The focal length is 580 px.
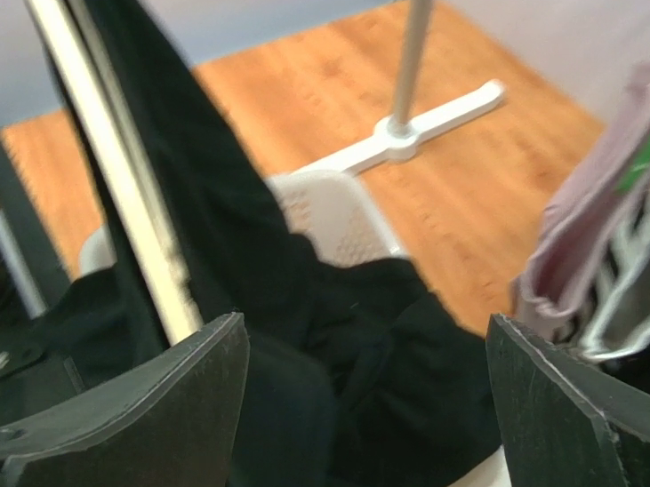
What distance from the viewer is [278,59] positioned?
0.86 m

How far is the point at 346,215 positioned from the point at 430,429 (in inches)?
9.18

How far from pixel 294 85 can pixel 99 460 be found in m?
0.79

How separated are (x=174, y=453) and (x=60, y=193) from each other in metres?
0.66

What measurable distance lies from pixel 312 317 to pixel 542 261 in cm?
18.6

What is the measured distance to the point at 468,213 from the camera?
2.247 feet

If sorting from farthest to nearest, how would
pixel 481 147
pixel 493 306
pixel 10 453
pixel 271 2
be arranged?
pixel 271 2, pixel 481 147, pixel 493 306, pixel 10 453

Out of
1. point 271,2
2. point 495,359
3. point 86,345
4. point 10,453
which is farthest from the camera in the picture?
point 271,2

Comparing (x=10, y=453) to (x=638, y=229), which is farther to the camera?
(x=638, y=229)

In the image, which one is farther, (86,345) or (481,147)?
(481,147)

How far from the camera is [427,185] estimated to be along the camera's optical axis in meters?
0.71

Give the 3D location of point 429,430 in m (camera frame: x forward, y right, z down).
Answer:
(0.434, 0.081, 0.145)

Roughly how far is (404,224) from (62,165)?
416 millimetres

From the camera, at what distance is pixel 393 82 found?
83.4 cm

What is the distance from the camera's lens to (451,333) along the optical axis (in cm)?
45.4

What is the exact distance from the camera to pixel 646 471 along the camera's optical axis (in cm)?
6.0

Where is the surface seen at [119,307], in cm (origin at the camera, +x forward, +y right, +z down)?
(43.1, -15.0, 4.8)

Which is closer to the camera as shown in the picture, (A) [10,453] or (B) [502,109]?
(A) [10,453]

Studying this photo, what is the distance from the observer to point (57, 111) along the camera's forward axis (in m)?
0.77

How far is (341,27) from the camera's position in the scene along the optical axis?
91.5 cm

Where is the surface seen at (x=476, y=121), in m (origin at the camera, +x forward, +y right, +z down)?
(0.787, 0.211, -0.170)

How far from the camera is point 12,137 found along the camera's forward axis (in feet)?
2.44

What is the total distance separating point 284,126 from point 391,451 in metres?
0.47
